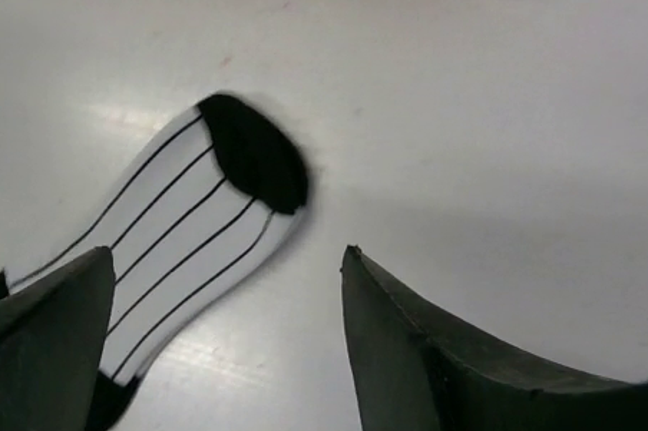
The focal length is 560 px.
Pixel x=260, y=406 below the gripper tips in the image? Yes.
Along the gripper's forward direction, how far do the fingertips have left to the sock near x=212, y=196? About 9.9 cm, forward only.
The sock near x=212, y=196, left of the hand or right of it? That's left.
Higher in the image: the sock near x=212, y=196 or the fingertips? In the image, the sock near x=212, y=196 appears higher than the fingertips.
